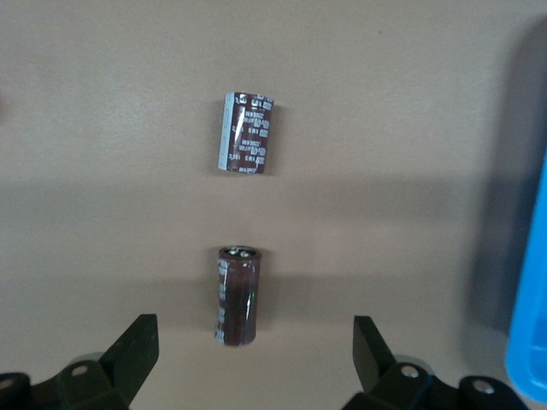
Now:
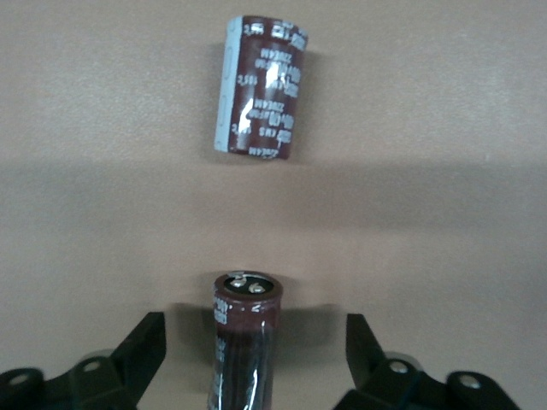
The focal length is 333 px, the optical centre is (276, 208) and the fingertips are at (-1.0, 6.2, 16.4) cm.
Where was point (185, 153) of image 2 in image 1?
[198, 169]
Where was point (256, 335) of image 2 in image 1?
[245, 283]
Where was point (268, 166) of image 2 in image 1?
[251, 177]
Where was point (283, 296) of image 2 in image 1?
[263, 261]
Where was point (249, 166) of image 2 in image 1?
[240, 177]
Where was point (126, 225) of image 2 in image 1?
[159, 216]
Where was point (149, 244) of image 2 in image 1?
[174, 229]
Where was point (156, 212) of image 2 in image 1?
[179, 207]
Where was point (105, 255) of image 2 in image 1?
[144, 236]
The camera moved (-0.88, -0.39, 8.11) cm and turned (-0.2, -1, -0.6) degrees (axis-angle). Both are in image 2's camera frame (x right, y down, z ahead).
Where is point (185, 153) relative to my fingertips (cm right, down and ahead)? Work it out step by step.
Same point in image 1: (198, 169)
Lens distortion: small
Corrected for the turn = (198, 169) rotated by (0.2, 1, 0.6) degrees = (204, 167)
Parallax in x = 204 - 185 = 19 px
Pixels from centre = 204 - 276 = -72 px
Depth = (focal length · move right - pixels from centre · move ahead) / parallax = (333 · (-0.88) - (-72) · 8.11) / 19 = (-293.04 - (-583.92)) / 19 = 290.88 / 19 = 15.3 cm
Right of the camera = (x - centre x) · depth / focal length = (185 - 276) · 15.3 / 333 = -4.2 cm
Down from the camera = (y - centre y) · depth / focal length = (153 - 208) · 15.3 / 333 = -2.5 cm
From the fingertips = (right, down, depth) - fingertips = (-4.2, -2.5, 15.3) - (-1.0, 6.2, 16.4) = (-3.2, -8.7, -1.1) cm
Between the fingers? no
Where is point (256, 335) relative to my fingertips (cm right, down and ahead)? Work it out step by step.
Same point in image 1: (245, 283)
Lens distortion: small
Corrected for the turn = (245, 283) rotated by (0.2, 1, 0.6) degrees = (250, 281)
Parallax in y = 281 - 335 = -54 px
Pixels from centre = 281 - 208 = 73 px
Depth = (focal length · move down - pixels from centre · move ahead) / parallax = (333 · (-0.39) - 73 · 8.11) / (-54) = (-129.87 - 592.03) / (-54) = -721.9 / (-54) = 13.4 cm
Right of the camera = (x - centre x) · depth / focal length = (256 - 276) · 13.4 / 333 = -0.8 cm
Down from the camera = (y - centre y) · depth / focal length = (335 - 208) · 13.4 / 333 = 5.1 cm
From the fingertips = (right, down, depth) - fingertips = (-0.8, 5.1, 13.4) - (-1.0, 6.2, 16.4) = (0.2, -1.1, -3.0) cm
Between the fingers? maybe
